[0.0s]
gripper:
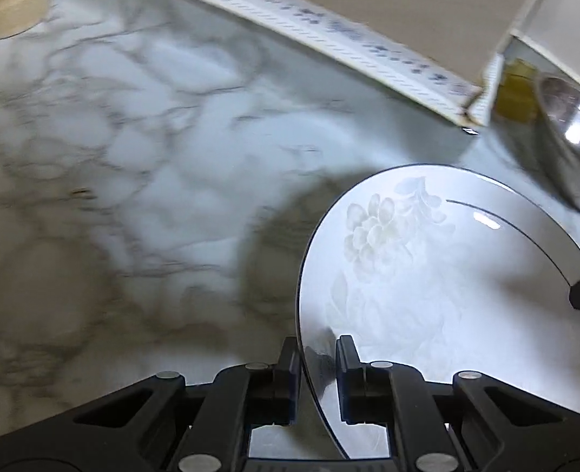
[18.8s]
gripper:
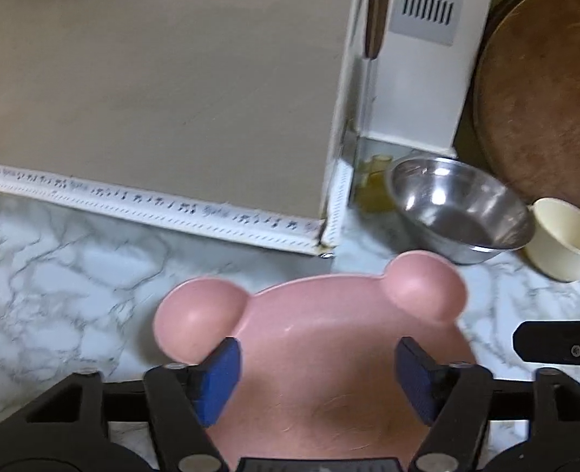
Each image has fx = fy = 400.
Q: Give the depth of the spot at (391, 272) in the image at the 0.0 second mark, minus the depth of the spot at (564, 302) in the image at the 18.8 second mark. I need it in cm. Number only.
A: -18.5
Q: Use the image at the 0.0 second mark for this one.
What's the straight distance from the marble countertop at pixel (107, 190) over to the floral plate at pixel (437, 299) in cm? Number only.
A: 19.8
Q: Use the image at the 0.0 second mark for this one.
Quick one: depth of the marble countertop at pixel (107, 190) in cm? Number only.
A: 22.1
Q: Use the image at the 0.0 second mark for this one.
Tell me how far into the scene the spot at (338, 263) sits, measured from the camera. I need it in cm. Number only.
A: 18.8
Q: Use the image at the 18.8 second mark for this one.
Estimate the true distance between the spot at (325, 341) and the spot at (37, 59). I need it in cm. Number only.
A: 34.9
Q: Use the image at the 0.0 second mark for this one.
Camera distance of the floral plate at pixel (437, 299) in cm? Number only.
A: 20.9
